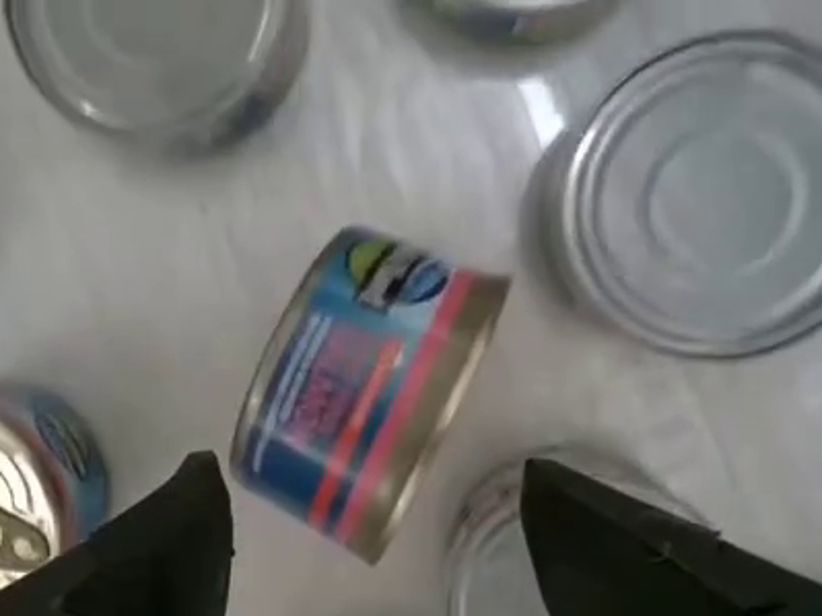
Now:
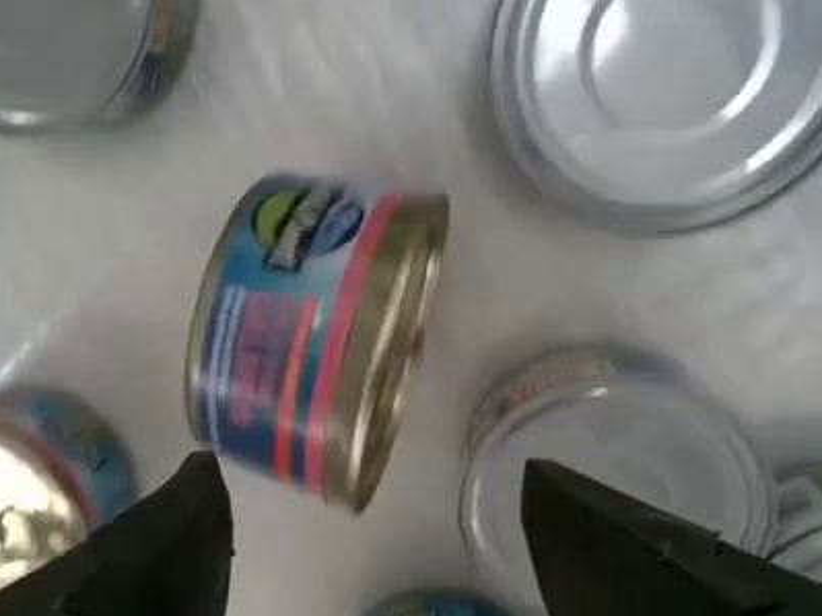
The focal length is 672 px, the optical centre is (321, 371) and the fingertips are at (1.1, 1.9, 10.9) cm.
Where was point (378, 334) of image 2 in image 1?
[451, 391]
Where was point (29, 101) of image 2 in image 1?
[117, 101]
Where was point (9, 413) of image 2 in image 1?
[6, 402]
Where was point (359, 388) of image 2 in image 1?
[422, 442]
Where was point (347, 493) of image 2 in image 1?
[374, 544]
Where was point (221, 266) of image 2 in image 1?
[309, 294]
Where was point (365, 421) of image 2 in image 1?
[417, 477]
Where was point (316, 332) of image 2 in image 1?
[393, 375]
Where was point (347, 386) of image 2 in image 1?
[410, 437]
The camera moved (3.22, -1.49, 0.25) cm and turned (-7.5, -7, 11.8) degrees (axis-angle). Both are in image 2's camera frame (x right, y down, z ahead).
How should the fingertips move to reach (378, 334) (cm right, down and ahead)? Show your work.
Match in image 1: (451, 391)
Lens distortion: small
Without the rotation = (451, 391) rotated by (7.5, 7, -11.8) degrees = (532, 266)
Shift in x = 532 - 378 = 154 px
Pixels from centre = 532 - 321 = 211 px
Depth = (focal length · move right - pixels from centre · move ahead) / shift = (672 · 3.22 - 211 · 0.25) / 154 = (2163.84 - 52.75) / 154 = 2111.09 / 154 = 13.7 cm
Right of the camera = (x - centre x) · depth / focal length = (378 - 321) · 13.7 / 672 = 1.2 cm
Down from the camera = (y - centre y) · depth / focal length = (334 - 371) · 13.7 / 672 = -0.8 cm
From the fingertips = (right, down, depth) - fingertips = (1.2, -0.8, 13.7) - (1.1, 1.9, 10.9) = (0.1, -2.7, 2.8) cm
Would the fingertips close on that exact spot? no
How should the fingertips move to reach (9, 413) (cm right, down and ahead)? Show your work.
Match in image 1: (6, 402)
Lens distortion: small
Without the rotation = (6, 402) rotated by (7.5, 7, -11.8) degrees = (105, 368)
Shift in x = 105 - 9 = 96 px
Pixels from centre = 105 - 321 = -216 px
Depth = (focal length · move right - pixels from centre · move ahead) / shift = (672 · 3.22 - (-216) · 0.25) / 96 = (2163.84 - (-54)) / 96 = 2217.84 / 96 = 23.1 cm
Right of the camera = (x - centre x) · depth / focal length = (9 - 321) · 23.1 / 672 = -10.7 cm
Down from the camera = (y - centre y) · depth / focal length = (413 - 371) · 23.1 / 672 = 1.4 cm
From the fingertips = (right, down, depth) - fingertips = (-10.7, 1.4, 23.1) - (1.1, 1.9, 10.9) = (-11.8, -0.5, 12.2) cm
Would the fingertips close on that exact spot? no
